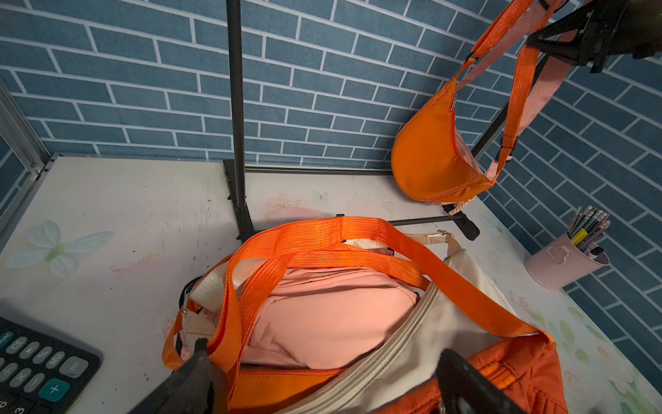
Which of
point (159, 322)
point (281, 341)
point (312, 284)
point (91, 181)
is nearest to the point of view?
point (281, 341)

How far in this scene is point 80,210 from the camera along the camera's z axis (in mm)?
387

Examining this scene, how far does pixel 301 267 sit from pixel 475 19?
66.2cm

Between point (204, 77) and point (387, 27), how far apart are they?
1.254 feet

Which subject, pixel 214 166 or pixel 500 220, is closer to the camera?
pixel 214 166

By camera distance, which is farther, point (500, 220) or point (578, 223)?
point (500, 220)

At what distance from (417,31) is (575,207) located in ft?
2.017

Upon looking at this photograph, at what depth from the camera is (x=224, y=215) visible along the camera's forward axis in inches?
17.98

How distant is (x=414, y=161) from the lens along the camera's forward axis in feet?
1.889

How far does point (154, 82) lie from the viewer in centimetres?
41.8

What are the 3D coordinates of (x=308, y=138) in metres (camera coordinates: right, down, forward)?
(-0.040, -0.207, 0.618)

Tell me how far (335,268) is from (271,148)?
404mm

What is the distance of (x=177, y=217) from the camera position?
0.427 metres

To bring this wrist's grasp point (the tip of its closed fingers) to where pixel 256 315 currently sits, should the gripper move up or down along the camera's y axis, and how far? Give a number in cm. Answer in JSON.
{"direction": "down", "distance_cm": 3.9}

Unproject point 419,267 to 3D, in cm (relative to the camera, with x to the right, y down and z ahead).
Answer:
(13.0, 5.9, 31.7)

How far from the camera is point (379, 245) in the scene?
34.6 cm

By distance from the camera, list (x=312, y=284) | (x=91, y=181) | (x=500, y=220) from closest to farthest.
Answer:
1. (x=312, y=284)
2. (x=91, y=181)
3. (x=500, y=220)

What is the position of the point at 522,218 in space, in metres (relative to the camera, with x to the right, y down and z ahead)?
(0.645, -0.010, 0.750)

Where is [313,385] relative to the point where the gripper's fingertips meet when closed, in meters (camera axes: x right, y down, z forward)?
(-0.009, 0.092, 0.122)

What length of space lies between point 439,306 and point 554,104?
30.21 inches

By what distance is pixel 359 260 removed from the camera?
0.325 meters

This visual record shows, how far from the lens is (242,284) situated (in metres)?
0.241

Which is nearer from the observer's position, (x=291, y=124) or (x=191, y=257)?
(x=191, y=257)

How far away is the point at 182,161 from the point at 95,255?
25.1 cm

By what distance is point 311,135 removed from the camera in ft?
2.016

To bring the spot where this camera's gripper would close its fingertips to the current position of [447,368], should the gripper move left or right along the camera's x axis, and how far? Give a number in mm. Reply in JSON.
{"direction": "right", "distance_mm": 47}

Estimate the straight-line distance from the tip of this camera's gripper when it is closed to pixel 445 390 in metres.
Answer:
0.048
